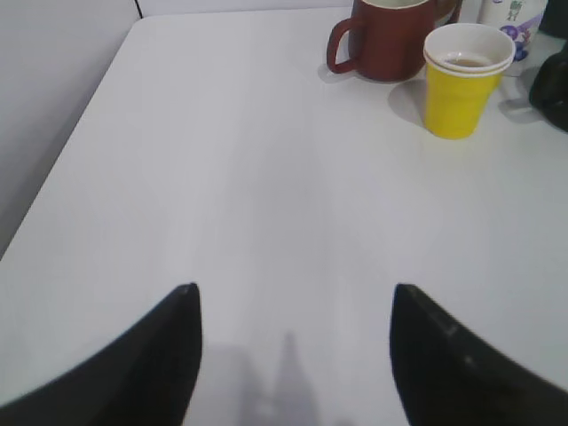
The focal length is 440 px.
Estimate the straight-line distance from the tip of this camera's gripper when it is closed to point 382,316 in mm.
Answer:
191

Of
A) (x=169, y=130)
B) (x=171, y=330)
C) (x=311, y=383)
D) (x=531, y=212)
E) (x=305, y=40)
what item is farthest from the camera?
(x=305, y=40)

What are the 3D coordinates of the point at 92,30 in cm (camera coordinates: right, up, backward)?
(-23.8, 20.9, -54.8)

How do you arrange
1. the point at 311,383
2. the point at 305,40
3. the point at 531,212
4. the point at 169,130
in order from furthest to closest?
the point at 305,40 > the point at 169,130 > the point at 531,212 > the point at 311,383

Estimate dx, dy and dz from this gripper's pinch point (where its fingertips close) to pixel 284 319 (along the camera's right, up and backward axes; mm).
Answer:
(-2, -47, -179)

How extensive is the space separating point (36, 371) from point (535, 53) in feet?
1.814

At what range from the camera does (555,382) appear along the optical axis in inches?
10.17

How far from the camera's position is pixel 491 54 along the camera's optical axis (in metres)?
0.381

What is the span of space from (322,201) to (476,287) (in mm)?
133

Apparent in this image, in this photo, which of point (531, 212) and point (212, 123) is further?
point (212, 123)

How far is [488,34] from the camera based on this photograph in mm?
380

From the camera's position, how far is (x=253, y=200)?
1.229 ft

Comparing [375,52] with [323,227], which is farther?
[375,52]

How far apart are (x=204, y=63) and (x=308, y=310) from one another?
0.351 meters

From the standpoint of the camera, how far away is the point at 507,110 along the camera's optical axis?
427 mm

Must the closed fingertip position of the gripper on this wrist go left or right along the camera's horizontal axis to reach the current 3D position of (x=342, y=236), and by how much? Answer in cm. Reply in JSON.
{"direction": "right", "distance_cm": 4.3}

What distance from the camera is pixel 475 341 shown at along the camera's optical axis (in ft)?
0.288

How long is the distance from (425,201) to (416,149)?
0.063 metres

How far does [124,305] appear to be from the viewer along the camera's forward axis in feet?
1.035

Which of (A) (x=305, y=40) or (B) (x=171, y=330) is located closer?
(B) (x=171, y=330)

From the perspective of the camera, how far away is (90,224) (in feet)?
1.213

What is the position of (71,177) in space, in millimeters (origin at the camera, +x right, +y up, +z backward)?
(-198, 19, -411)

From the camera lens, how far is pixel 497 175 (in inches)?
14.63

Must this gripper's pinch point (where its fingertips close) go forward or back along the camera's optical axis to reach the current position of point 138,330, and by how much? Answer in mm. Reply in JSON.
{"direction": "back", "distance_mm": 28}

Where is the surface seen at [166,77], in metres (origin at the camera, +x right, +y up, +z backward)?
(-0.138, 0.142, -0.515)

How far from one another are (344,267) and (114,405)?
0.872 feet

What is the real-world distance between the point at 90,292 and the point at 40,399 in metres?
0.282
